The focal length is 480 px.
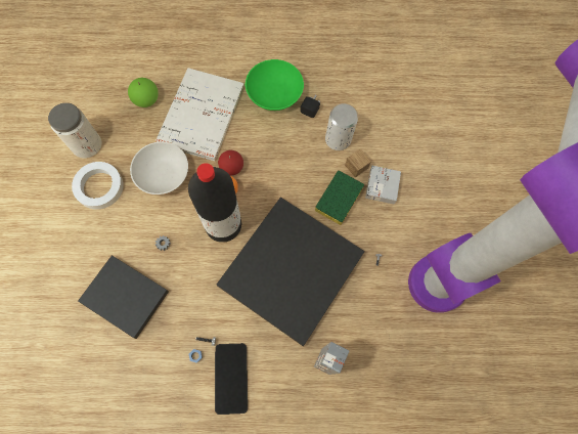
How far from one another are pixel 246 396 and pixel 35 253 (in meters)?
0.585

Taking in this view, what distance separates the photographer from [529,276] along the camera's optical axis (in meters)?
1.129

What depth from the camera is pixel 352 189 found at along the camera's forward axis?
115.7 centimetres

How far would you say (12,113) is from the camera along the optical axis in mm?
1231

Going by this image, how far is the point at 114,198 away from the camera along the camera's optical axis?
1145 millimetres

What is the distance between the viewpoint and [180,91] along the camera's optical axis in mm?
1245

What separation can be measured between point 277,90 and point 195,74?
21.9cm

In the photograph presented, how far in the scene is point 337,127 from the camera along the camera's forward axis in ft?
3.652

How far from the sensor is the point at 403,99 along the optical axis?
1.273 metres

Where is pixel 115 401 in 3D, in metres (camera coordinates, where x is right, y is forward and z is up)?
(-0.365, 1.020, -0.388)

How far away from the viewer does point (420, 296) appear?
1.073 meters

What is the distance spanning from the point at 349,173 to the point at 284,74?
12.58 inches

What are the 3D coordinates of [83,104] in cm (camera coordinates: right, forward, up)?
(-53.2, 124.4, 29.0)

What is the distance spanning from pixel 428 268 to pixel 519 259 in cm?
36.3

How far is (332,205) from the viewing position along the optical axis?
1.144 metres

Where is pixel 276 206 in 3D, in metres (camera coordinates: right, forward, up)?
(-0.029, 1.143, 0.026)
